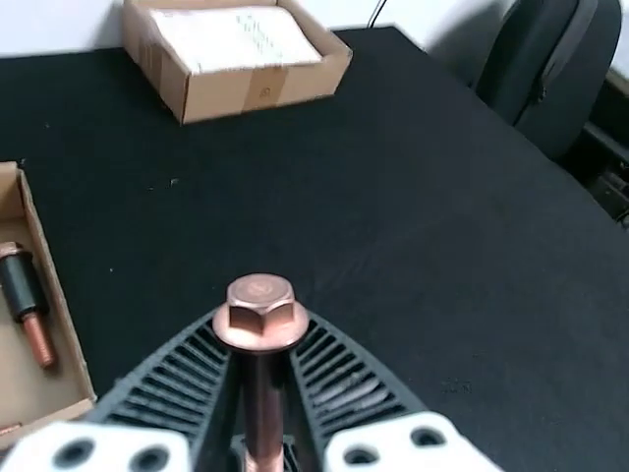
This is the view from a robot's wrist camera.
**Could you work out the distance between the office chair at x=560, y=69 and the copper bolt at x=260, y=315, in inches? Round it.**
around 31 inches

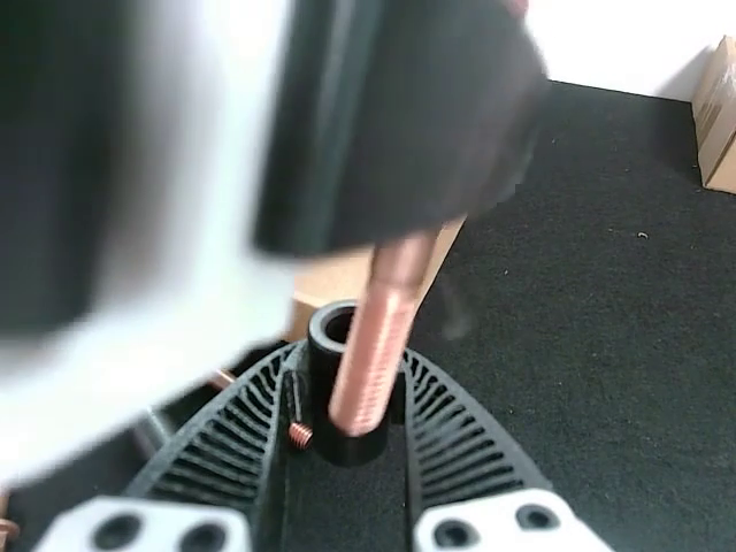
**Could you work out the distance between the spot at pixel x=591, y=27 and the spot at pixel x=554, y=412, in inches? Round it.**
around 12 inches

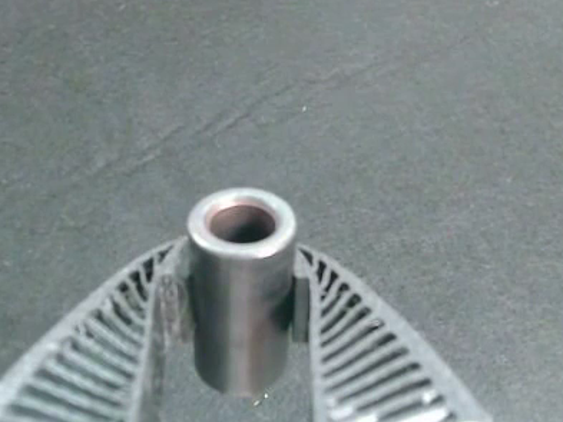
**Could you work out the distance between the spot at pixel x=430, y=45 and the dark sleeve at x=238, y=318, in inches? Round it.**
around 10 inches

